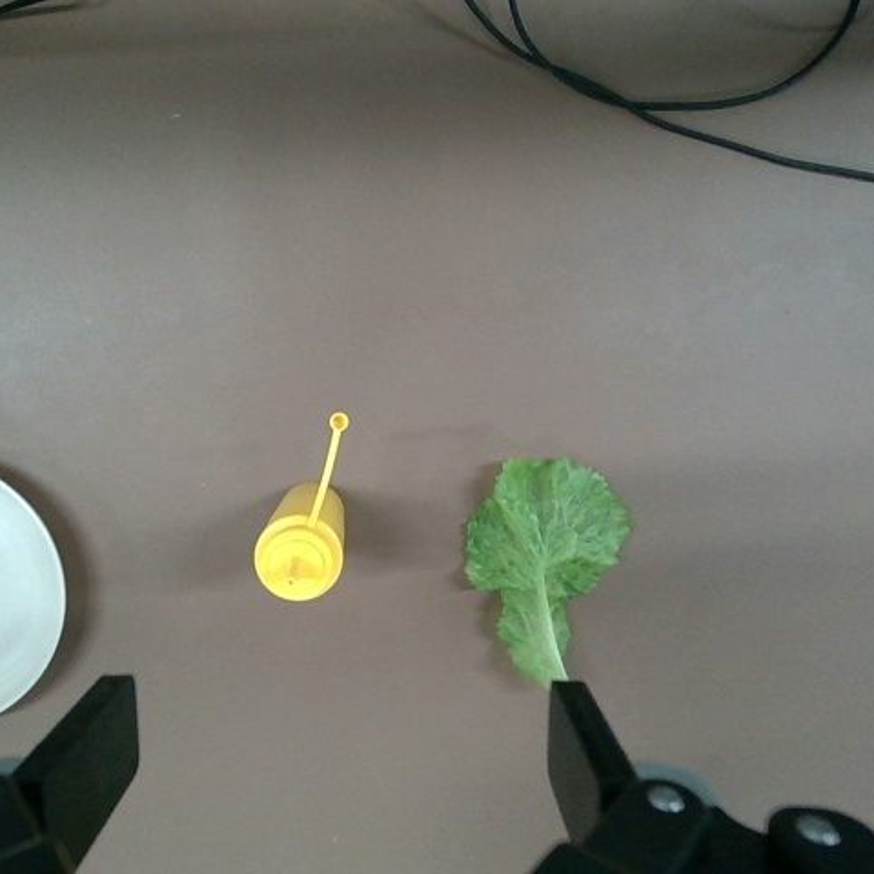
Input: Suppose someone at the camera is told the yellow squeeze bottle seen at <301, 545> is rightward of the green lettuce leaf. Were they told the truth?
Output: No
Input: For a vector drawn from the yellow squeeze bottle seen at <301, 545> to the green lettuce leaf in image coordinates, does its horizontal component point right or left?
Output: Right
